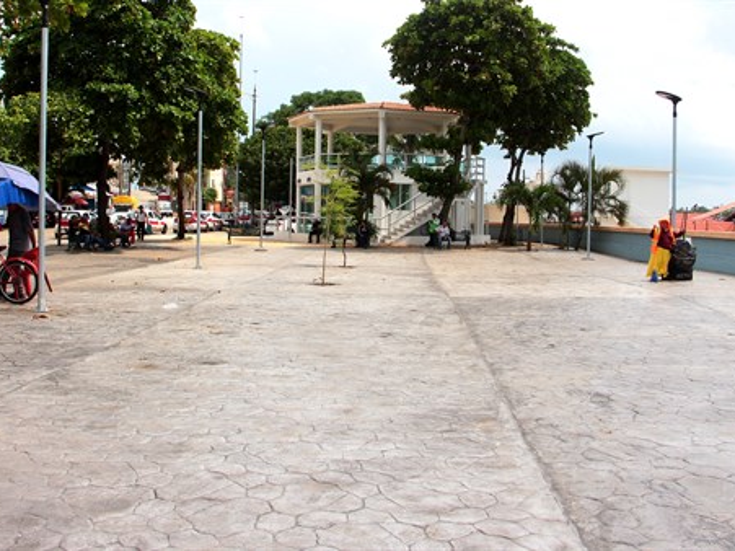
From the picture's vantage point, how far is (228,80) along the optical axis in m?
32.1

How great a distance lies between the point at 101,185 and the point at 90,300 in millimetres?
17443

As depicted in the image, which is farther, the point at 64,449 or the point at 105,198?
the point at 105,198

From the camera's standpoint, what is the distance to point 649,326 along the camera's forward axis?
12207mm

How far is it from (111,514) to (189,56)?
25649mm

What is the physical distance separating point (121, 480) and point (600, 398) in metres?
4.24

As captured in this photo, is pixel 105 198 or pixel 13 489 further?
pixel 105 198

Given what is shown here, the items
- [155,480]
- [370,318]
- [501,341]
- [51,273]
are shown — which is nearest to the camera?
[155,480]

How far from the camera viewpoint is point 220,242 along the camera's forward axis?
1726 inches

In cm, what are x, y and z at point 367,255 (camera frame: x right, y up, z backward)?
(0, 79, -3285)

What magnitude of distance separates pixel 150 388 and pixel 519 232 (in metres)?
46.1

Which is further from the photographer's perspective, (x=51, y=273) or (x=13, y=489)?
(x=51, y=273)

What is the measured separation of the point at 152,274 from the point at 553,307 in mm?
10489

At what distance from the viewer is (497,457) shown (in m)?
5.51

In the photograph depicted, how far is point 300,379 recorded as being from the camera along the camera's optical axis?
7.96m

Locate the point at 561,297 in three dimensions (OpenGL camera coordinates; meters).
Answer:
(3.78, -0.43, -16.62)

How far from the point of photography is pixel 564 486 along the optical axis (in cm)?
495

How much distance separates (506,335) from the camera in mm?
11293

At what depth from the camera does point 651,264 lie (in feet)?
70.2

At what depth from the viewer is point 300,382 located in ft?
25.6

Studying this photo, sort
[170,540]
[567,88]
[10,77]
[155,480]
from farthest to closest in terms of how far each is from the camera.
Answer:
1. [567,88]
2. [10,77]
3. [155,480]
4. [170,540]

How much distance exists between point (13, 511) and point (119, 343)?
570cm

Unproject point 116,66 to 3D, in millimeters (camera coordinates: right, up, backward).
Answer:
(-8019, 6691, -27089)
